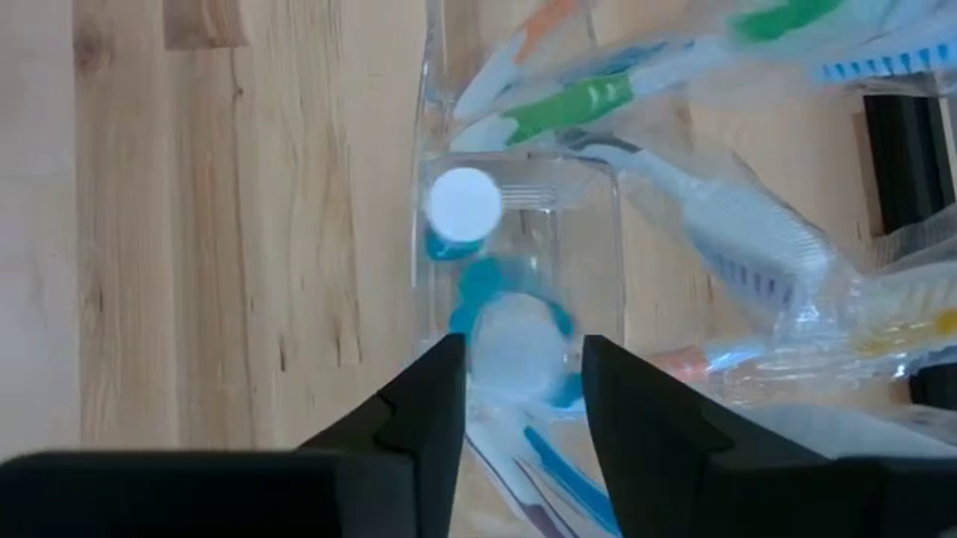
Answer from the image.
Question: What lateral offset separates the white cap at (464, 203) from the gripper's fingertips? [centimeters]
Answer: 1.5 centimeters to the left

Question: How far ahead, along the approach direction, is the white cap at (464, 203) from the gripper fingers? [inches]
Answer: approximately 1.8 inches

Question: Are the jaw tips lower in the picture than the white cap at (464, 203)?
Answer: yes

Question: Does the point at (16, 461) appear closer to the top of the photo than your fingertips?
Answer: no

